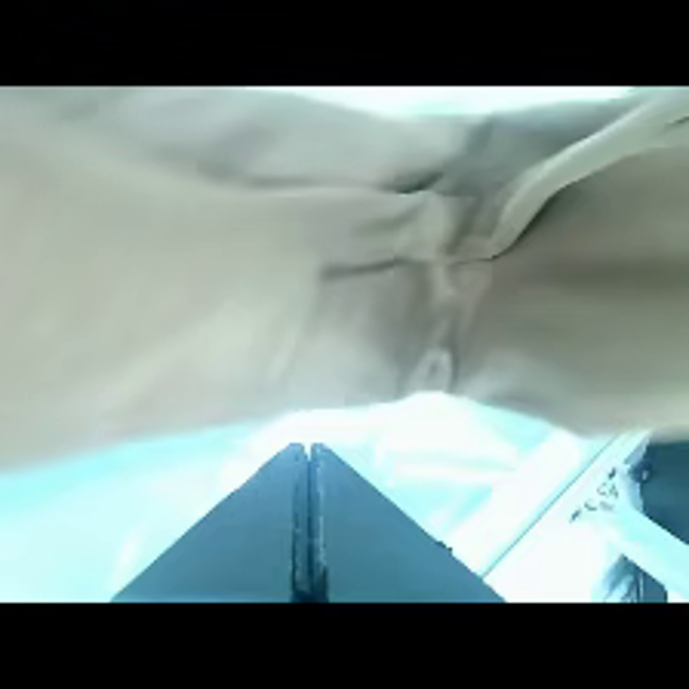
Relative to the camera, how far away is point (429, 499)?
46.4 cm

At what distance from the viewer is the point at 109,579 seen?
1.102ft

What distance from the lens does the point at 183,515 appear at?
35.2 centimetres

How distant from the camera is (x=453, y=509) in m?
0.481
